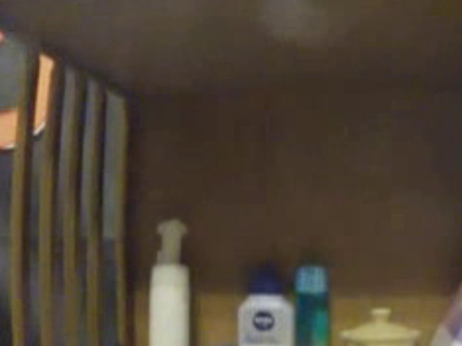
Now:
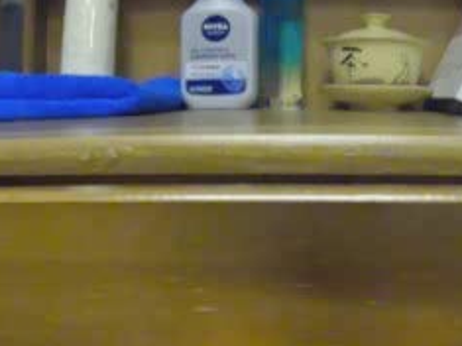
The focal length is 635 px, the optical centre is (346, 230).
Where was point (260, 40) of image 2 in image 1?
[296, 328]
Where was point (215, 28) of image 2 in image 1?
[263, 321]
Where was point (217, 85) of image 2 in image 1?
out of view
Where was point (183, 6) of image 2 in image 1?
[239, 301]
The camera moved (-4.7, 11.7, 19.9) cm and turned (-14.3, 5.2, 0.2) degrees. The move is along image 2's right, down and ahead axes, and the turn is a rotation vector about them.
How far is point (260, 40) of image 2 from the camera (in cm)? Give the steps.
Same point in image 1: (296, 328)
Lens distortion: too large to triangulate
Depth ≈ 48.4 cm
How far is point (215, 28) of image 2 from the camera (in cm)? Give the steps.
Same point in image 1: (263, 321)
Lens distortion: too large to triangulate
Depth ≈ 46.2 cm
